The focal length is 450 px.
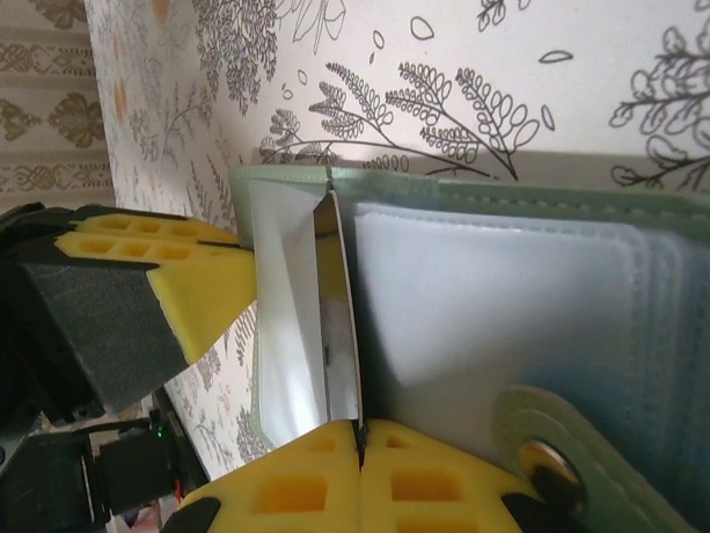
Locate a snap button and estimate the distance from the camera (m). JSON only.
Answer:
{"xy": [546, 461], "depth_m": 0.068}

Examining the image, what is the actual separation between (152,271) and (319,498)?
3.35 inches

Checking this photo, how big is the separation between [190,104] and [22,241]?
0.337ft

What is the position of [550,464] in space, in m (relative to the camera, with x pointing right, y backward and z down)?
(0.030, -0.067, 0.030)

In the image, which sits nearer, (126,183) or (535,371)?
(535,371)

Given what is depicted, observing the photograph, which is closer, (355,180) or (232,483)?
(232,483)

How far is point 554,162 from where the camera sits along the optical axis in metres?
0.065

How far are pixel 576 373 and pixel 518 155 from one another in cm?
3.4

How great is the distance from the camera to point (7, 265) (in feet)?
0.404

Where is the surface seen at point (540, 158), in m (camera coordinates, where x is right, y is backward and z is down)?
(0.028, -0.067, -0.016)

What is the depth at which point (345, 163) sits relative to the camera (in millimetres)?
111

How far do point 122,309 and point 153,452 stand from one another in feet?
1.067

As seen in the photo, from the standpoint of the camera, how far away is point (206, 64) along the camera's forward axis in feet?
0.613

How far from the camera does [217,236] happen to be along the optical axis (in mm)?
162

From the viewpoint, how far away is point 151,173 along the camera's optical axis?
0.330 metres

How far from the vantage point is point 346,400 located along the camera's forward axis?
0.106 metres

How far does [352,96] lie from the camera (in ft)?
0.342

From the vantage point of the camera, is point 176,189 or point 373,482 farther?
point 176,189
